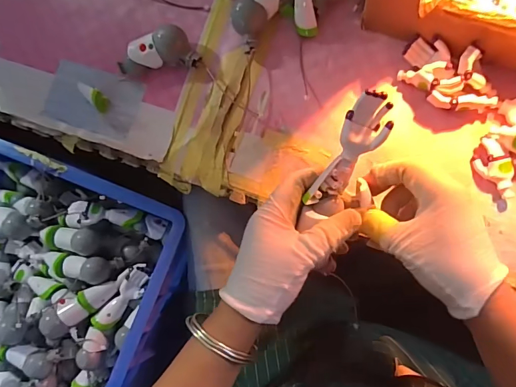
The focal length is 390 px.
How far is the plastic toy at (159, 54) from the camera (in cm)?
41.1
